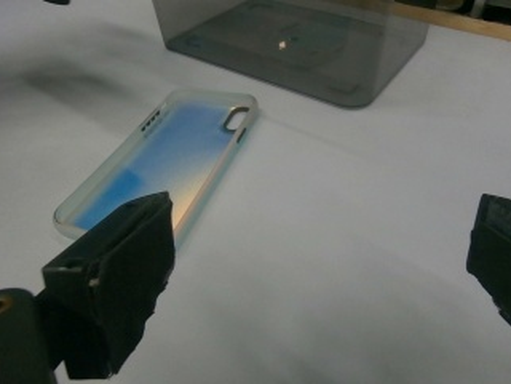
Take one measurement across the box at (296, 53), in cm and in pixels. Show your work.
True size ≈ 21.4 cm
Opposite edges: (182, 53), (412, 53)
Size in pixels = 412 - 182 = 230 px
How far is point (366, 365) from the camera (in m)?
0.14
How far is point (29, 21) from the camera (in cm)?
40.5
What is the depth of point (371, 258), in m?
0.18
